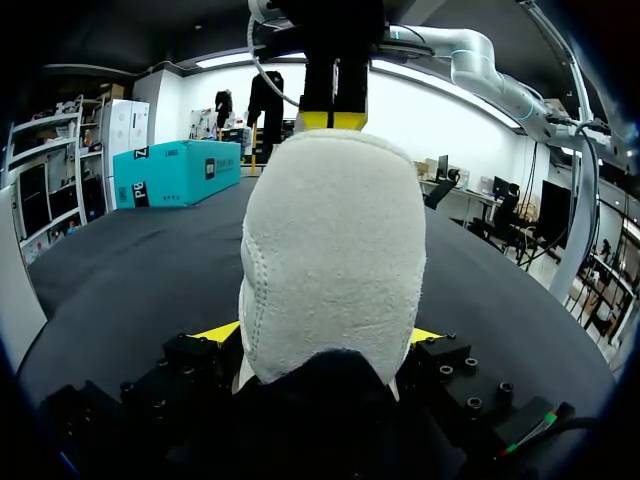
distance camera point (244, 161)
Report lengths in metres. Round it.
Roughly 2.63 m from the viewpoint.
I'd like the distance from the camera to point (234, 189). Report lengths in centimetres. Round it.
Around 62 cm.
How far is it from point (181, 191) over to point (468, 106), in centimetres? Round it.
Estimated: 453 cm.
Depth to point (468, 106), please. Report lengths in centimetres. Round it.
I'd estimate 254 cm.
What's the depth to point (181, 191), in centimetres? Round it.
Estimated at 40 cm.
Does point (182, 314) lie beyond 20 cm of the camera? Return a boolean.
false
